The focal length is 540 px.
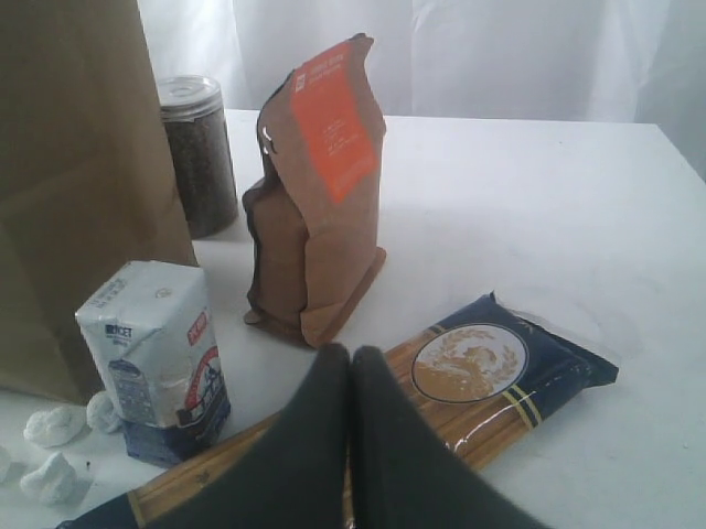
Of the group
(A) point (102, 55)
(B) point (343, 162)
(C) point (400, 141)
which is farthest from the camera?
(C) point (400, 141)

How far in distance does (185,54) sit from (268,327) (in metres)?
0.571

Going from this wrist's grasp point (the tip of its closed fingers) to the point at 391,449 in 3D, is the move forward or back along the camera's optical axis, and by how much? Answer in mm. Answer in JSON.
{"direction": "back", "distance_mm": 42}

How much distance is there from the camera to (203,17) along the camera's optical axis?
2.532ft

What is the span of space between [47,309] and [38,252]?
0.036 m

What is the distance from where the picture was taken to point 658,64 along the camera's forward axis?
71.2 cm

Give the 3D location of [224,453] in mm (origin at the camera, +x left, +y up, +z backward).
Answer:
(64, -108, -277)

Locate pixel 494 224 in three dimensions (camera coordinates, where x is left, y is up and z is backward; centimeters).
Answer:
(-13.1, 1.4, -49.8)

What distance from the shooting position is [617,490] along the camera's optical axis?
10.72 inches

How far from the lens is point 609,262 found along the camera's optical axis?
43.7 centimetres

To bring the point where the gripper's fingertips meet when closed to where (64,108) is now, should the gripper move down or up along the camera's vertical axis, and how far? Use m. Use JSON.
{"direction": "up", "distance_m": 0.094}

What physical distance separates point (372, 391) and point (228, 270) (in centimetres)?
37.5

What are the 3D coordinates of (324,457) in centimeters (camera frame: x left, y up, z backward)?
(0.4, -3.0, -7.5)

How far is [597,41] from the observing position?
28.00 inches

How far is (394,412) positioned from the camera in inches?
3.47

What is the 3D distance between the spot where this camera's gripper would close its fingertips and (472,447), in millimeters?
181

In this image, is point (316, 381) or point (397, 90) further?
point (397, 90)

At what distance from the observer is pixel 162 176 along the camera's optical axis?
0.332 meters

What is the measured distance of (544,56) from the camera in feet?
2.402

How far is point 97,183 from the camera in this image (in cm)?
28.7

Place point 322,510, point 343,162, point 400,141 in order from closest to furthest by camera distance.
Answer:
1. point 322,510
2. point 343,162
3. point 400,141

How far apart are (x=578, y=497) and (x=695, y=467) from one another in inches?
2.61

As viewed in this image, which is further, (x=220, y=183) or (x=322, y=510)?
(x=220, y=183)

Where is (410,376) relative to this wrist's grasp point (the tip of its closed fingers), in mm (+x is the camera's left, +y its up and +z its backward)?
(-35, -47, -194)

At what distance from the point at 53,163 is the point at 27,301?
0.254 feet

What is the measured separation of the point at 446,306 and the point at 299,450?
334 millimetres
